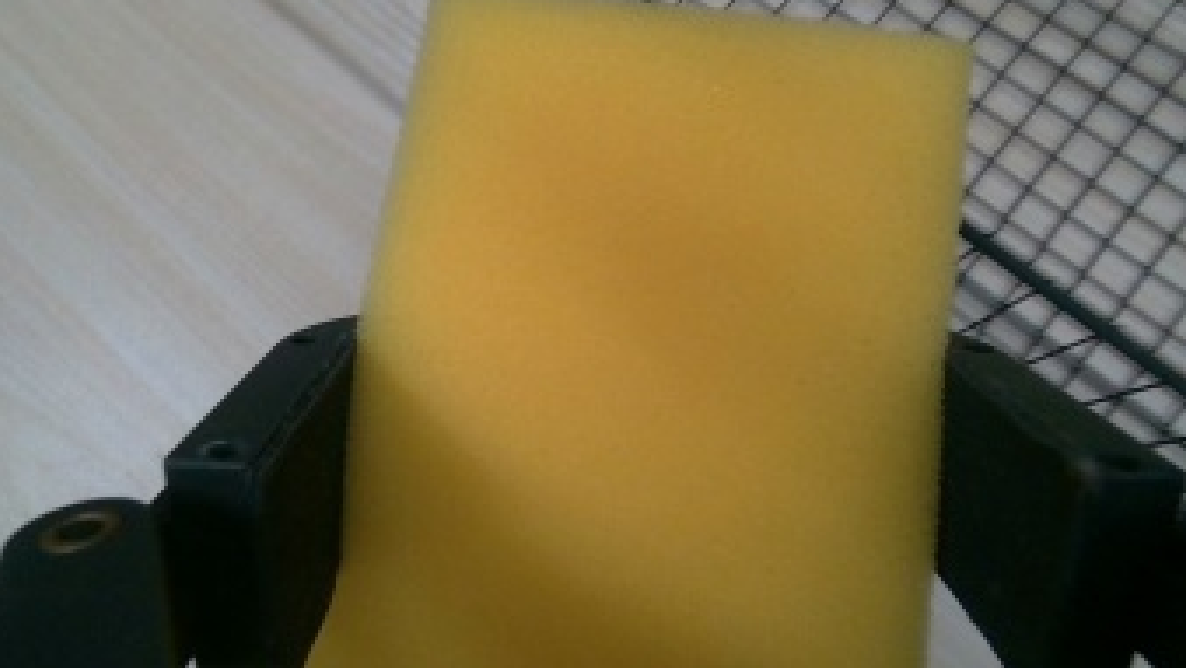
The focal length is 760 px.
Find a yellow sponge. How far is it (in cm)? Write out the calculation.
Location: (641, 456)
Opposite edges: (358, 355), (937, 401)
Size in pixels = √((937 − 358)² + (401 − 355)²) = 581 px
Actual size ≈ 6.6 cm
Depth = focal length × actual size / size in pixels = 760 × 6.6 / 581 = 8.6 cm
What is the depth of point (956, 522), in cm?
8.2
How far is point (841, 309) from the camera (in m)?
0.084
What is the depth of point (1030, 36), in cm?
23.1
